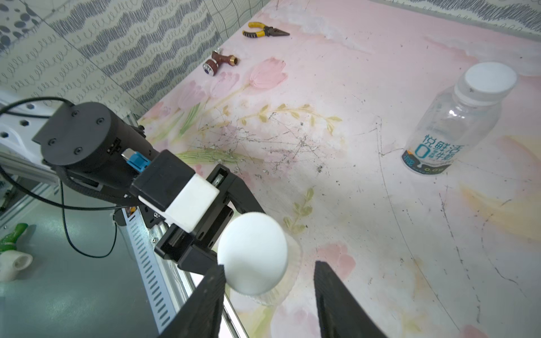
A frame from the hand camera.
Q: Relative position in the image: is the shorter bottle right or left of the white cap seen at (253, 253)?
a) left
b) right
A: b
Q: With the white cap seen at (253, 253) as the fixed target, is the shorter bottle moved down or up in the image?
a) up
b) down
A: b
Q: Would getting the shorter bottle to the white cap seen at (253, 253) involve moving it closer to the camera or farther from the camera?
a) closer
b) farther
A: a
